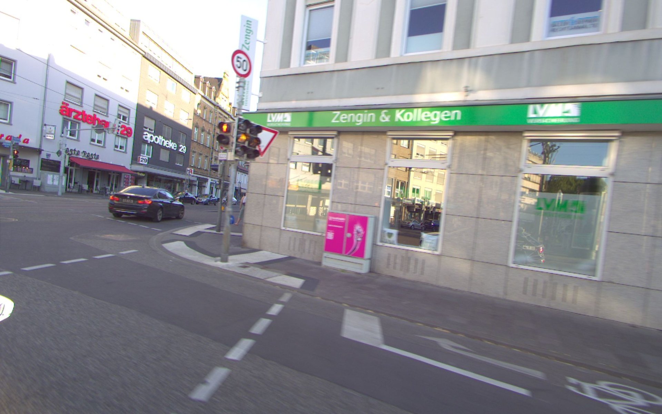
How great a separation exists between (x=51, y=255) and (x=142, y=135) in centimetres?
3962

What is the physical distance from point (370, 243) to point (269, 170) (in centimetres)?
363

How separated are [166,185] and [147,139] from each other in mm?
8229

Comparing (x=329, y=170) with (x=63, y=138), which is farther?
(x=63, y=138)

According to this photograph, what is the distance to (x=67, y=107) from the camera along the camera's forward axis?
30005mm

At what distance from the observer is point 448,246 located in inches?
289

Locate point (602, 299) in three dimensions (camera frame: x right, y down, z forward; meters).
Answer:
(4.83, 1.43, 6.08)

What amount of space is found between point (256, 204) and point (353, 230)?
332 centimetres

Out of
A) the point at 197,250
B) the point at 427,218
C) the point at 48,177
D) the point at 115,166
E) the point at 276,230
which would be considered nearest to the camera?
the point at 197,250

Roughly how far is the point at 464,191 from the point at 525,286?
2138 millimetres

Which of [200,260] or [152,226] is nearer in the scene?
[200,260]

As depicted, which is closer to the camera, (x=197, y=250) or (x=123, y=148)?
(x=197, y=250)

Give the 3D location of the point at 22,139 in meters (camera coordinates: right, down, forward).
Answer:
(-24.43, -5.85, 26.81)

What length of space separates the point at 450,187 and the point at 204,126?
5606 centimetres

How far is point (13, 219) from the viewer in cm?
1009

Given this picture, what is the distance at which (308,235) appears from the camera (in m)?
8.96

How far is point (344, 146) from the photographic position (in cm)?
856

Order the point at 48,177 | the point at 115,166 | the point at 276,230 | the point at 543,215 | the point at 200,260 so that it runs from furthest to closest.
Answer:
the point at 115,166, the point at 48,177, the point at 276,230, the point at 200,260, the point at 543,215

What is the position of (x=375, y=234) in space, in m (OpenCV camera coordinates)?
(1.04, 0.40, 8.11)

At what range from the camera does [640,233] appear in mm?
5893

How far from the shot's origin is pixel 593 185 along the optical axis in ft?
30.6

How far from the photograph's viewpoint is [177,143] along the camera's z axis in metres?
48.3

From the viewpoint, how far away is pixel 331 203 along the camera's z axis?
8.70m
